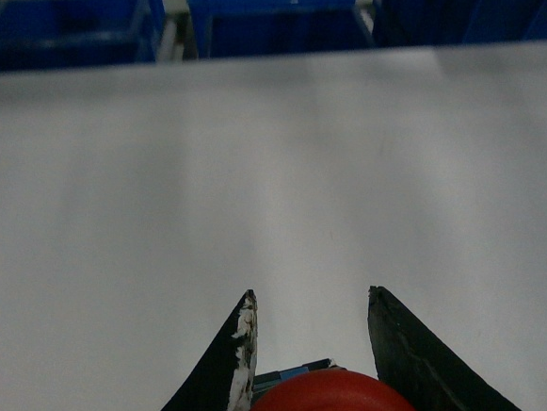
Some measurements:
- the point at 218,204 distance to camera: 245 mm
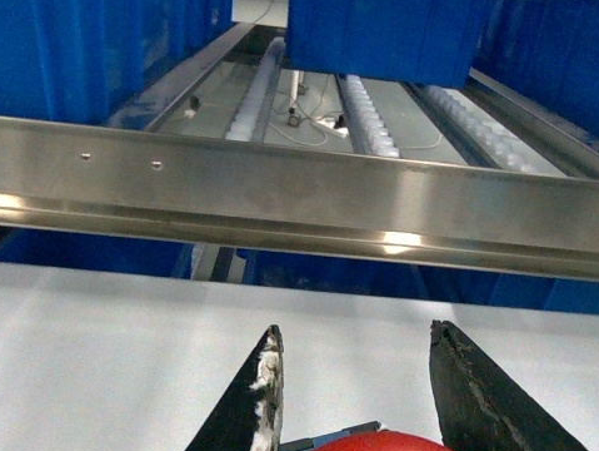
- the point at 288,204 distance to camera: 437 mm
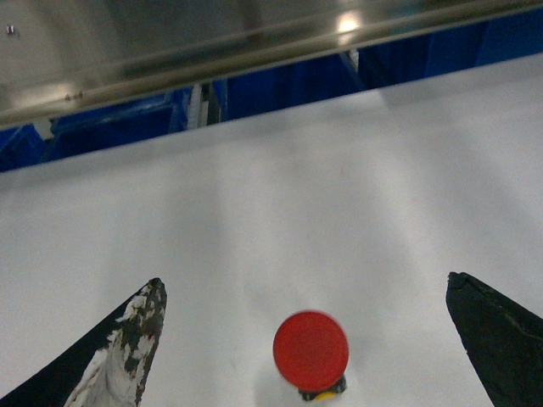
- the red button at 310,349 distance to camera: 171 mm
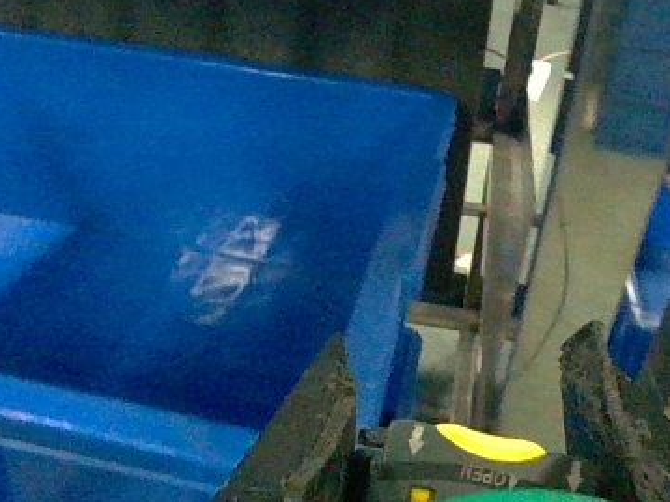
- the point at 372,351 distance to camera: 290 mm
